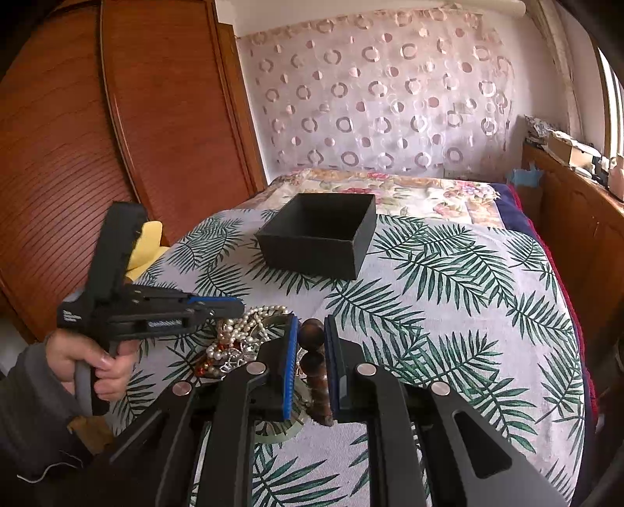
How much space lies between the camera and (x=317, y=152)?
6.823ft

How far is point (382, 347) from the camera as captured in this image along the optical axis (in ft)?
0.672

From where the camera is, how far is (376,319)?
0.230 metres

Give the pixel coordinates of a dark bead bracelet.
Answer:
[312, 365]

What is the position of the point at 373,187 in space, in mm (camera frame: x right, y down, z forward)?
(331, -403, 1220)

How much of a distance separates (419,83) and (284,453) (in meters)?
2.152

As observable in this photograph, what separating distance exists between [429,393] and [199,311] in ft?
0.575

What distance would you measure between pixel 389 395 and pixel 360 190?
49.20 inches

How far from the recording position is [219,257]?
379 millimetres

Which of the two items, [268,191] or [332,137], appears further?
[332,137]

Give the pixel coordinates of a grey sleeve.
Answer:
[27, 394]

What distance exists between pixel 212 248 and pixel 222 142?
1.021m

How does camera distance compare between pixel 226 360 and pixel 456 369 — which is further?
pixel 226 360

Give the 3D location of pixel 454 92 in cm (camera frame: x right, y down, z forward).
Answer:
(112.3, -133.1, 126.7)

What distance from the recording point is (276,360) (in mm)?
86

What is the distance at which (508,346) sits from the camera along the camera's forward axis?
0.533 ft

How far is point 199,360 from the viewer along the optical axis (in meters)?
0.224

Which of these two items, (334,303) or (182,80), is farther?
(182,80)

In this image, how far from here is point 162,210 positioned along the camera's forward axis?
0.876 m
